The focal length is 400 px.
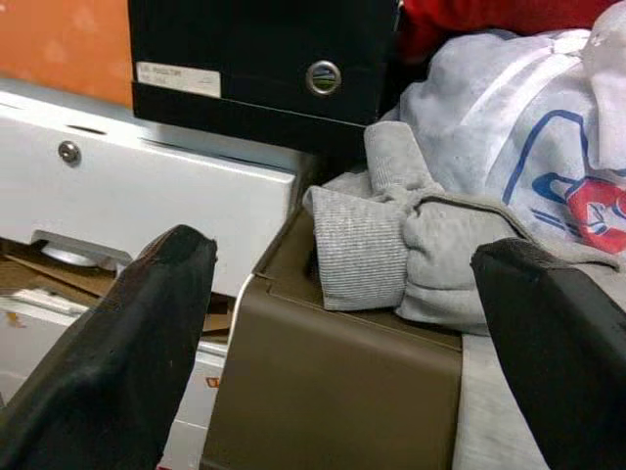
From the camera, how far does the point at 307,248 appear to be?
287 mm

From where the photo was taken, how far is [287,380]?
23.7 centimetres

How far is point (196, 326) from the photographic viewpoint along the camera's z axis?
0.089m

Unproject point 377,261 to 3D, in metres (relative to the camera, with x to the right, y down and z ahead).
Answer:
(0.035, 0.016, 0.216)

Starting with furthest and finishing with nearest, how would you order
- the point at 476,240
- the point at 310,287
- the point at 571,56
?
the point at 571,56
the point at 310,287
the point at 476,240

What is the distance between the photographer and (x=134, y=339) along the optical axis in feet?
0.199

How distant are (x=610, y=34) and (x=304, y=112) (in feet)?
0.662

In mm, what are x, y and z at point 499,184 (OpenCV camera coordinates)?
(136, -35, 289)

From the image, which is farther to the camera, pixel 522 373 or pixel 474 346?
pixel 474 346

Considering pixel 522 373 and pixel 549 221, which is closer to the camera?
pixel 522 373

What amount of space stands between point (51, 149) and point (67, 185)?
38 millimetres

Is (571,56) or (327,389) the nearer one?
(327,389)

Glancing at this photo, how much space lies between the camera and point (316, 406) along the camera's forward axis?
0.237 meters

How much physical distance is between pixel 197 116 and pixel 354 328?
0.706ft

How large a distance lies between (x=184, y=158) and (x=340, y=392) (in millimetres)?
245

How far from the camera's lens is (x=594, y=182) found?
10.70 inches

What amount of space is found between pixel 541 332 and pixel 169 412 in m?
0.071

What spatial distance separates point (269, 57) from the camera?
0.962 ft

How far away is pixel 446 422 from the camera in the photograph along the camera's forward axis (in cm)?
21.8

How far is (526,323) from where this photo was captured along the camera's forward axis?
0.080 metres

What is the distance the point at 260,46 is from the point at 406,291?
20.3 centimetres

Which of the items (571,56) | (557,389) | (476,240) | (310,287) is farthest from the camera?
(571,56)

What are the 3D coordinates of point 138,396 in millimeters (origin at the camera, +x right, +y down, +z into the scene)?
(-27, 25, 62)
